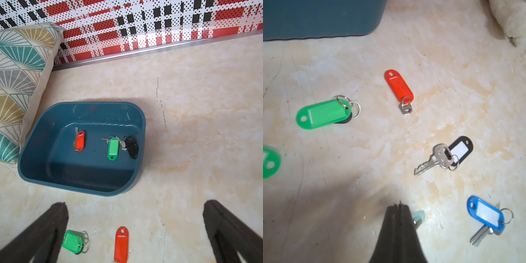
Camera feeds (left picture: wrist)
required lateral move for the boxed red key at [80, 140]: Left
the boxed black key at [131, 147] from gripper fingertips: 21.9 centimetres
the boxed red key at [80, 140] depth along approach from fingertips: 23.6 centimetres
